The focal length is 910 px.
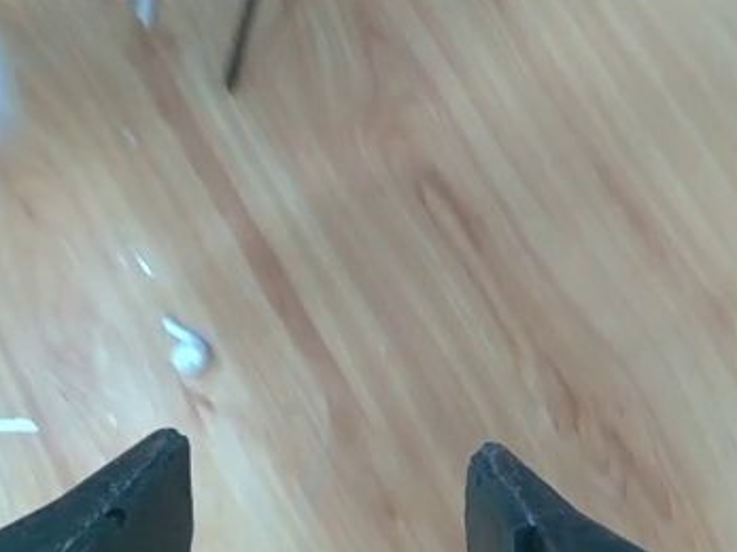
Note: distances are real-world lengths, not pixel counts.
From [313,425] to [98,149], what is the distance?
7.30 inches

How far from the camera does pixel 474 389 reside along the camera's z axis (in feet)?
1.48

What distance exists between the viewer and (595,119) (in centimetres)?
47.9

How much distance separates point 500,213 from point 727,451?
163 millimetres

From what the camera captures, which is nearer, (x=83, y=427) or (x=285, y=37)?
(x=83, y=427)

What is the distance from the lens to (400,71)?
0.49 metres

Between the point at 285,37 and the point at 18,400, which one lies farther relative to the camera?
the point at 285,37

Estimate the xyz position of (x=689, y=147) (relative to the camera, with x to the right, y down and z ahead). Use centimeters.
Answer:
(16.5, -6.5, 47.4)

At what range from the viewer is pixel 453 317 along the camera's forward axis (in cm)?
46.0

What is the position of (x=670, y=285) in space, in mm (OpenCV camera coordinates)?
(151, 5, 460)

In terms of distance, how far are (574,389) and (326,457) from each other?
12.8 cm

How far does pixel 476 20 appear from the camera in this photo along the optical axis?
49.4 centimetres

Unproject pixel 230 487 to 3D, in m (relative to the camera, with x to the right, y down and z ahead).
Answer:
(-0.069, 0.105, 0.446)

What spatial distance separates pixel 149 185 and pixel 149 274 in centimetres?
4.8

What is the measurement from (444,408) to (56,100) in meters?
0.26

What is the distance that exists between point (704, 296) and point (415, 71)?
18.8 cm

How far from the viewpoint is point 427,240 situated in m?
0.47

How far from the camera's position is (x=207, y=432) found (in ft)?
1.49

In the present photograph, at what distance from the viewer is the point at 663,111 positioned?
1.571 feet

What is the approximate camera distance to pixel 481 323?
0.46 m
